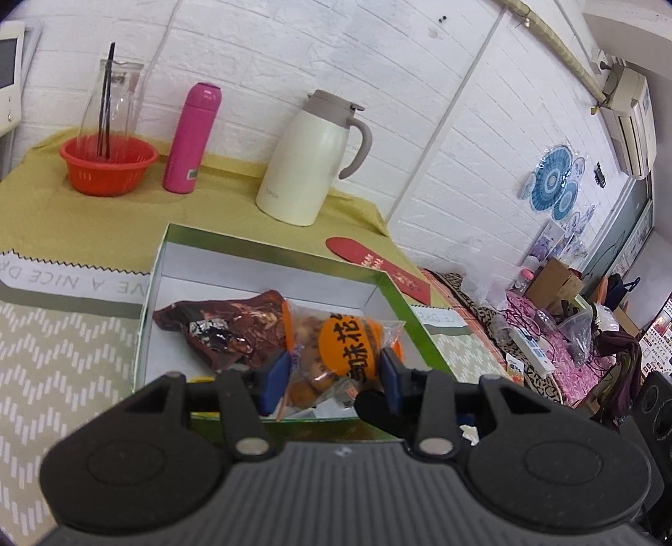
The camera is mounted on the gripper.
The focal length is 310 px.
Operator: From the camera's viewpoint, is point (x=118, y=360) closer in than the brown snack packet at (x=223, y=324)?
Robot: yes
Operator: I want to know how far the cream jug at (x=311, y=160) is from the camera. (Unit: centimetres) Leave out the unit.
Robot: 52.9
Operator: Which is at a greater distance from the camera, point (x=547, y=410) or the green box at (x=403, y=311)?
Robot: green box at (x=403, y=311)
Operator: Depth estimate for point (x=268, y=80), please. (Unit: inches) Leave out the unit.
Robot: 19.6
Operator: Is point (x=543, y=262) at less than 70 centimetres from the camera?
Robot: no
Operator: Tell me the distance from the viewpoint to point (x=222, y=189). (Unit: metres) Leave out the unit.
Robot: 0.567
